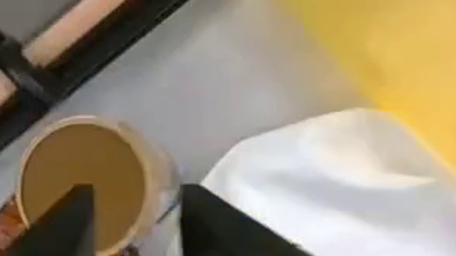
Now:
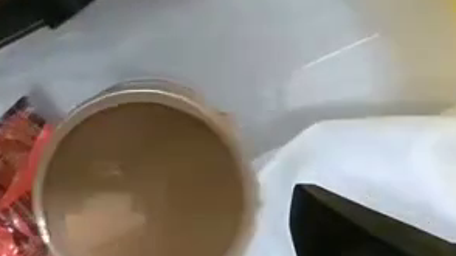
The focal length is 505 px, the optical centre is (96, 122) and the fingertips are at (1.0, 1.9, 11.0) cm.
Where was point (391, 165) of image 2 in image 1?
[291, 156]
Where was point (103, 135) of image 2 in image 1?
[51, 156]
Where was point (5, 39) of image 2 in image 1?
[10, 137]
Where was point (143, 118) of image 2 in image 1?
[79, 137]
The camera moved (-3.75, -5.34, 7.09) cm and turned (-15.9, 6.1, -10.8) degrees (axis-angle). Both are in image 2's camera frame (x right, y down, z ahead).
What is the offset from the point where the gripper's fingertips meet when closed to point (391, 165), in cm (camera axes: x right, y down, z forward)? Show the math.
In image 1: (291, 156)
Lens distortion: small
Corrected for the turn = (291, 156) rotated by (15.9, -6.1, 10.8) degrees = (237, 47)
Parallax in x = 237 - 391 = -154 px
Pixels from centre = 237 - 96 = 141 px
Depth = (focal length * move right - pixels from centre * move ahead) / parallax = (505 * (-3.75) - 141 * 7.09) / (-154) = (-1893.75 - 999.69) / (-154) = -2893.44 / (-154) = 18.8 cm
Right of the camera = (x - centre x) * depth / focal length = (391 - 96) * 18.8 / 505 = 11.0 cm
Down from the camera = (y - centre y) * depth / focal length = (165 - 122) * 18.8 / 505 = 1.6 cm
Offset = (right, down, depth) - fingertips = (11.0, 1.6, 18.8) - (1.0, 1.9, 11.0) = (10.0, -0.3, 7.8) cm
Between the fingers? no
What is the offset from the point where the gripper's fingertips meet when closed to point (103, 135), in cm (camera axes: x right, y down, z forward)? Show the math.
In image 1: (51, 156)
Lens distortion: small
Corrected for the turn = (51, 156) rotated by (15.9, -6.1, 10.8) degrees = (2, 0)
Parallax in y = 0 - 135 = -135 px
Pixels from centre = 0 - 122 = -122 px
Depth = (focal length * move down - pixels from centre * move ahead) / parallax = (505 * (-5.34) - (-122) * 7.09) / (-135) = (-2696.7 - (-864.98)) / (-135) = -1831.72 / (-135) = 13.6 cm
Right of the camera = (x - centre x) * depth / focal length = (103 - 96) * 13.6 / 505 = 0.2 cm
Down from the camera = (y - centre y) * depth / focal length = (135 - 122) * 13.6 / 505 = 0.4 cm
Offset = (right, down, depth) - fingertips = (0.2, 0.4, 13.6) - (1.0, 1.9, 11.0) = (-0.8, -1.5, 2.6) cm
Between the fingers? no
